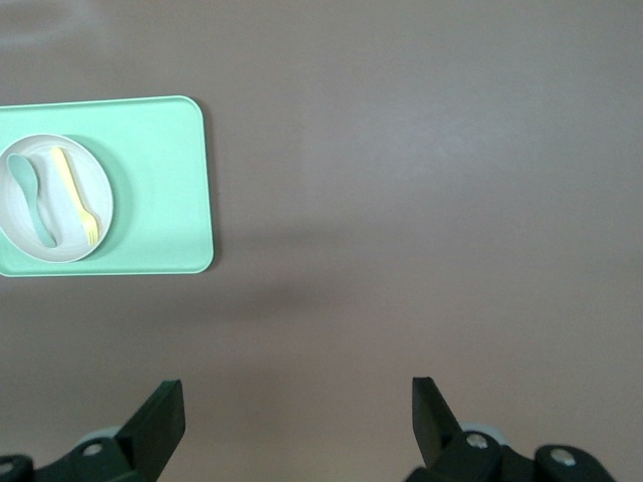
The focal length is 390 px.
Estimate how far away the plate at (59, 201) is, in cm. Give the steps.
Real span ≈ 19.8 cm
Edge pixels: (56, 135), (56, 262)
Apparent span = 262 − 135 = 127 px
Depth = focal length × real span ÷ apparent span = 390 × 19.8 ÷ 127 = 60.8 cm
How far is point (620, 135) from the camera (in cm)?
52.4
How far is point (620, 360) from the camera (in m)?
0.57
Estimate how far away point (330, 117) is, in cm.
55.6
